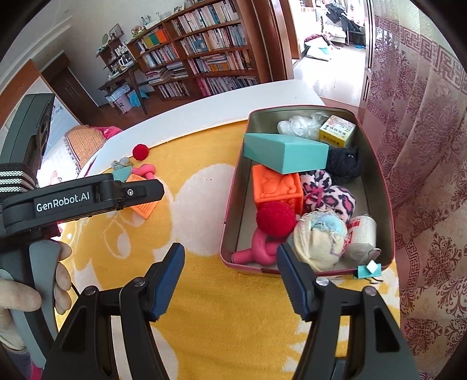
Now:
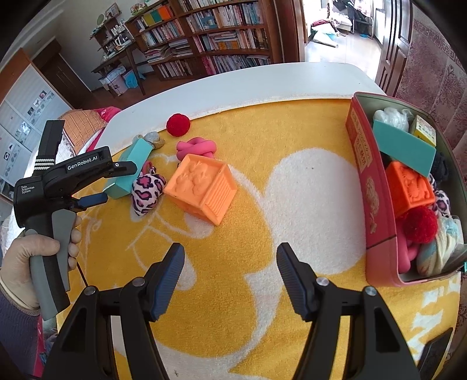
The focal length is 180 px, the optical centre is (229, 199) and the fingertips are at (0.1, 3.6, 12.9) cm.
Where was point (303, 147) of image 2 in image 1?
[210, 164]
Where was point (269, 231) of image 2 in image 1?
[171, 222]
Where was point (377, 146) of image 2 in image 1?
[241, 155]
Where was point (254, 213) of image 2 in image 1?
[166, 211]
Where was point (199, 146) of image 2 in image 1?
[142, 169]
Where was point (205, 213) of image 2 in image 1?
[138, 212]
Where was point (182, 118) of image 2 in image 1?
[142, 147]
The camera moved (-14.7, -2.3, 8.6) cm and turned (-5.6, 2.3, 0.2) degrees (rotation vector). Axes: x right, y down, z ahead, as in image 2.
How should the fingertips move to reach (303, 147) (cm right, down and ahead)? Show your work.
In image 1: (210, 164)
Lens distortion: too large to triangulate
Depth ≈ 22.2 cm
Right of the camera ≈ 9.9 cm
Down from the camera ≈ -7.0 cm
Offset = (right, down, depth) − fingertips = (9.9, -7.0, 22.2) − (0.1, 3.6, 12.9) = (9.8, -10.6, 9.3) cm
Between the fingers? no
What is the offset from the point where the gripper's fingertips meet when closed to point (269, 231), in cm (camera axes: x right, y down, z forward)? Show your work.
In image 1: (171, 222)
Lens distortion: small
Corrected for the turn = (171, 222) rotated by (5.6, -2.3, -0.2) degrees = (163, 205)
Shift in x = 163 − 269 = -106 px
Pixels from centre = 163 − 229 = -66 px
Depth = (focal length × move right − pixels from centre × move ahead) / shift = (180 × (-14.7) − (-66) × 8.6) / (-106) = (-2646 − (-567.6)) / (-106) = -2078.4 / (-106) = 19.6 cm
Right of the camera ≈ 4.5 cm
Down from the camera ≈ 3.6 cm
Offset = (right, down, depth) − fingertips = (4.5, 3.6, 19.6) − (0.1, 3.6, 12.9) = (4.4, 0.0, 6.7) cm
Between the fingers? no
